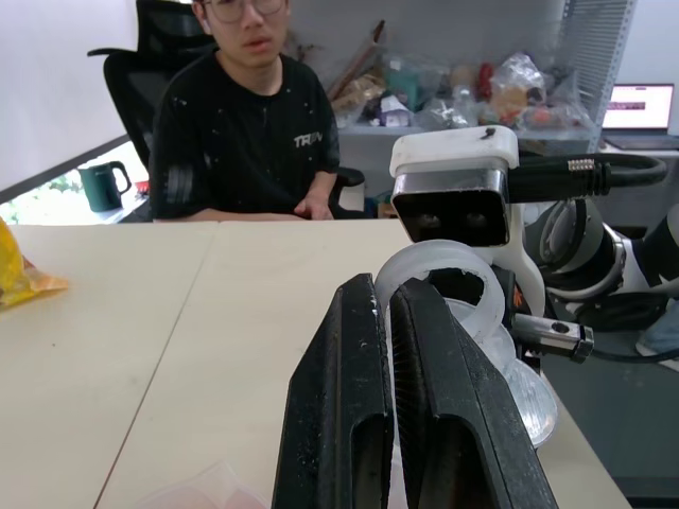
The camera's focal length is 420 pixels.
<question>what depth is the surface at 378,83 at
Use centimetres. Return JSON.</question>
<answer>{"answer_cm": 149.9}</answer>
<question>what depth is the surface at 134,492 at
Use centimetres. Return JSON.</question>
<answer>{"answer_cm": 28.9}</answer>
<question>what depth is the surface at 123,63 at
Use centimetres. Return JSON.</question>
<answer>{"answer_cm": 96.7}</answer>
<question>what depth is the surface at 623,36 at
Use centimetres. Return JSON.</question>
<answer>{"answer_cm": 129.4}</answer>
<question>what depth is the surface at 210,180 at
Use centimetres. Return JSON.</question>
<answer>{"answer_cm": 88.4}</answer>
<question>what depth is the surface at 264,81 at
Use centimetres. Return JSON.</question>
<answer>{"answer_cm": 87.3}</answer>
